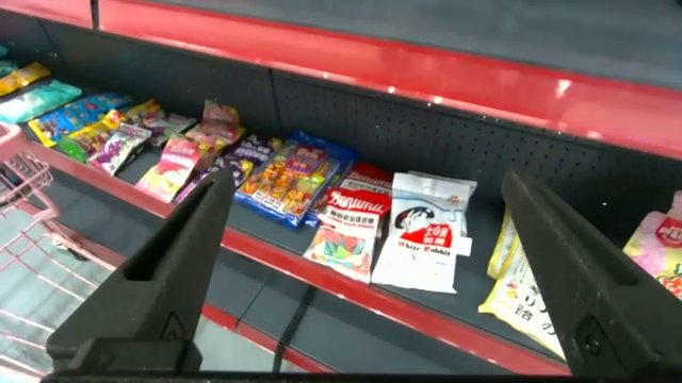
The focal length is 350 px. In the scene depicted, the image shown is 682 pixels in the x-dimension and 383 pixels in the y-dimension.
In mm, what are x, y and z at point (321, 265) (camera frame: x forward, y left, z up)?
(622, 35, -132)

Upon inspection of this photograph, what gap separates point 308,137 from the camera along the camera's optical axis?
823 mm

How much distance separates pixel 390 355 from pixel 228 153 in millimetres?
661

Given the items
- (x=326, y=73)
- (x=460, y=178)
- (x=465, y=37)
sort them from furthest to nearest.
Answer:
(x=460, y=178) → (x=326, y=73) → (x=465, y=37)

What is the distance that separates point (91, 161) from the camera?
32.34 inches

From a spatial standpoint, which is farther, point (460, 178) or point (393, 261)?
point (460, 178)

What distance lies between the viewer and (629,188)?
1.981 feet

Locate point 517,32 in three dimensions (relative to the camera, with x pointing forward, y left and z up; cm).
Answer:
(29.3, -14.8, 13.3)

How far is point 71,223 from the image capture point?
1243 mm

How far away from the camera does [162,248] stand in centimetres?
9.0

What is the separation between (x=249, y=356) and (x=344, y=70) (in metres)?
0.932

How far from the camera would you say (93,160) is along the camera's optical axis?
2.702 ft

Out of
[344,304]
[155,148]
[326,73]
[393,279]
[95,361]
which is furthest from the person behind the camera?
[344,304]

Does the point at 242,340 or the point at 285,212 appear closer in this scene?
the point at 285,212

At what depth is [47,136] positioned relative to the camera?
34.52 inches

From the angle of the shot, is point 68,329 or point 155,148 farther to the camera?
point 155,148

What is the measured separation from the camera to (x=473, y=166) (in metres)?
0.709

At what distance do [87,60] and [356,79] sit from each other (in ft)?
3.673

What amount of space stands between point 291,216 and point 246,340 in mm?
552

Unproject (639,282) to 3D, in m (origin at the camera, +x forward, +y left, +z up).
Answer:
(0.077, -0.066, -0.020)

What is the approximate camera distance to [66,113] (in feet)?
3.013

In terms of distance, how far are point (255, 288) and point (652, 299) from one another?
1070mm

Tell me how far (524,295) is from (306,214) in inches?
15.71
